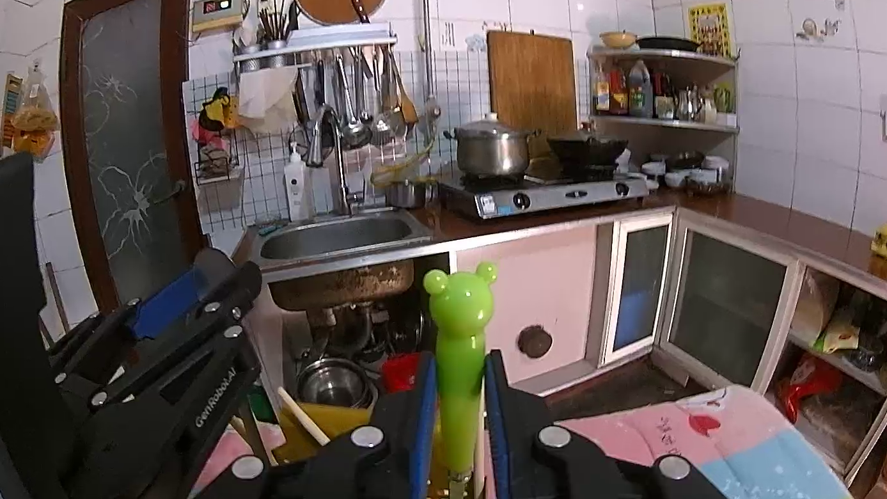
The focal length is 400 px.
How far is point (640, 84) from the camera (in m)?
1.588
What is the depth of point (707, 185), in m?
1.465
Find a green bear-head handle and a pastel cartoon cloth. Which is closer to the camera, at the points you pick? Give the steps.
Green bear-head handle: at (462, 296), depth ≈ 10.5 cm
Pastel cartoon cloth: at (728, 432), depth ≈ 32.2 cm
Compare the depths: 10.5 < 32.2
Answer: green bear-head handle
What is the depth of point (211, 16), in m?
1.023
